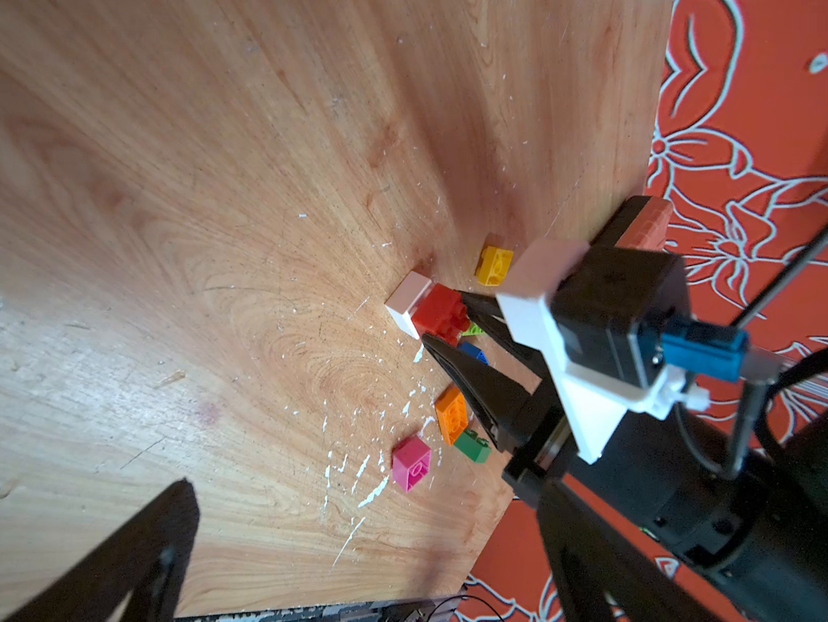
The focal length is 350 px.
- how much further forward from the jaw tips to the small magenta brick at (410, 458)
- 16.0 centimetres
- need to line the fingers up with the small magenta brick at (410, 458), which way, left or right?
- right
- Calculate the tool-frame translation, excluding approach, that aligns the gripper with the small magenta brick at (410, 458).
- 4.0 centimetres right; 17.5 centimetres down
